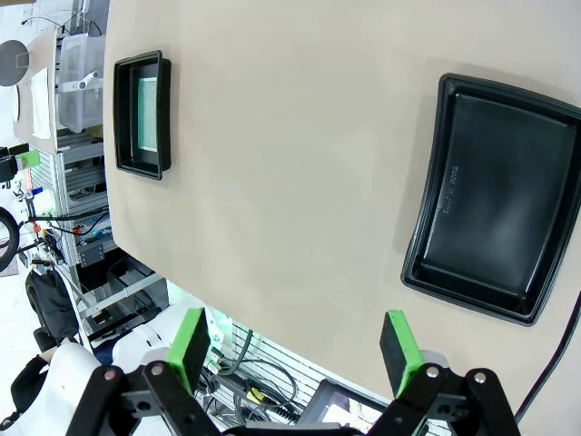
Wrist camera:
In three-dimensional space, how far apart are pixel [442, 168] and pixel [77, 121]?
Roughly 1.688 metres
I'd like the distance from the camera to pixel [526, 348].
Roughly 0.258 metres
Could you estimate how far pixel [44, 79] is from the camera?
Roughly 1.042 metres
camera distance: pixel [348, 178] less than pixel [442, 168]?
No
Going by depth from the camera, is pixel [362, 120] the nearer one relative to pixel [437, 35]?
No
What's the z-distance of pixel [77, 121] from the camera?
Roughly 1.336 metres
